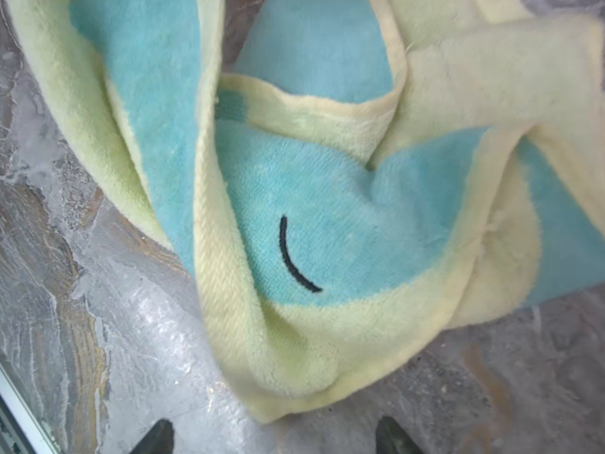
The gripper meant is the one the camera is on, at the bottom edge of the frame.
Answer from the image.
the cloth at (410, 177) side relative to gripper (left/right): right
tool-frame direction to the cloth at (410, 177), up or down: up
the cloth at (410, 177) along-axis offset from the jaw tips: 0.06 m
